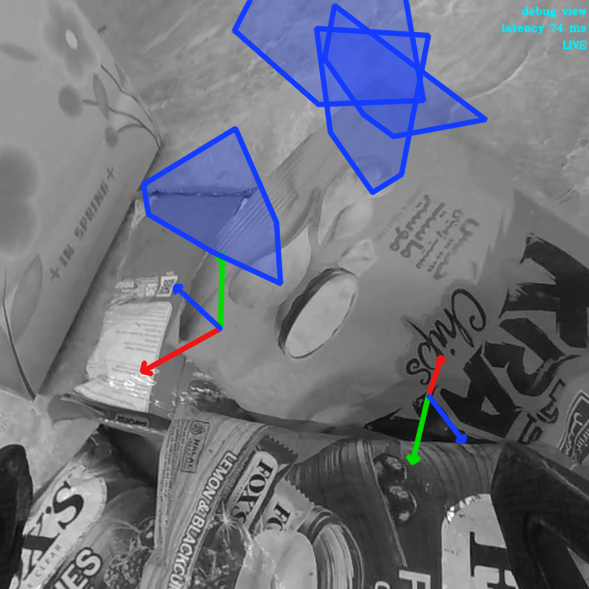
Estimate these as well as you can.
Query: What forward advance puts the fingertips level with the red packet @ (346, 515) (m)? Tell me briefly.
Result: That'd be 0.046 meters.
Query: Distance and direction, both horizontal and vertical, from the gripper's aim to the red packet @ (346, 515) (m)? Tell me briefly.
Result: Translate 0.030 meters right and 0.069 meters down.
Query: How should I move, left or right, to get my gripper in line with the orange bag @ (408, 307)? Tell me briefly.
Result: It's right for the orange bag @ (408, 307).
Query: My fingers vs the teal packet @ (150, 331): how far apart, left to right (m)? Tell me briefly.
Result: Something like 0.056 meters left.
